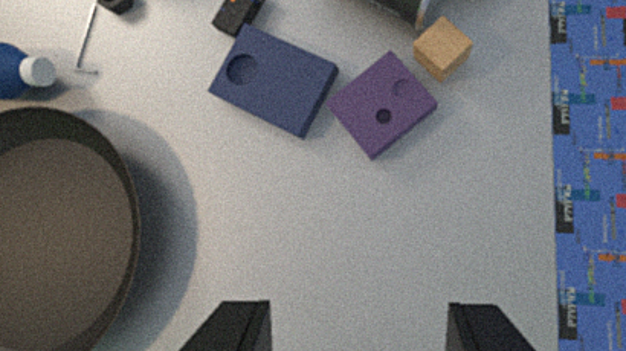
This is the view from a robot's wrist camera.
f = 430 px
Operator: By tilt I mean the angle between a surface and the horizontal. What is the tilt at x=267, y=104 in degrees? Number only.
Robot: 0
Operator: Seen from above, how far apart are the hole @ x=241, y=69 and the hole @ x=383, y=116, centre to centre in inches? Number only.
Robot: 5.9
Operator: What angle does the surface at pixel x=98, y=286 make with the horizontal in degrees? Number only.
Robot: 0
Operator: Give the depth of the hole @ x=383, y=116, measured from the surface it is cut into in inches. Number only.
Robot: 0.5
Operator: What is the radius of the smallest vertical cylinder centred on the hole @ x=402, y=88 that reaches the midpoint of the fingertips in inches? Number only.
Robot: 5.5
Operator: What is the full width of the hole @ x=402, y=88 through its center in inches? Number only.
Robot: 0.7
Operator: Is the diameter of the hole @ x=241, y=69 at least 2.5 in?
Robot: No
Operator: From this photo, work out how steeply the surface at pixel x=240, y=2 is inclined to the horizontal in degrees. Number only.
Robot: 1
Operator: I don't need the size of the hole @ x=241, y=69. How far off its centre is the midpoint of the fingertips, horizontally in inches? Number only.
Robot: 9.1
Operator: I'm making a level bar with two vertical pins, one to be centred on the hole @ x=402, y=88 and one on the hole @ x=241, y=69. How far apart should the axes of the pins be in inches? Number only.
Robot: 6.4
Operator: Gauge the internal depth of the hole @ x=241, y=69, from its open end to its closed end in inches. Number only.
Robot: 0.4
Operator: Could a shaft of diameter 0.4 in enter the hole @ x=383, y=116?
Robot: Yes
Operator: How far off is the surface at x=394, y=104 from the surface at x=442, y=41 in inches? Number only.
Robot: 2.7
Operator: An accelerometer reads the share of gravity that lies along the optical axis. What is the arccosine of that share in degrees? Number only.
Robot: 15
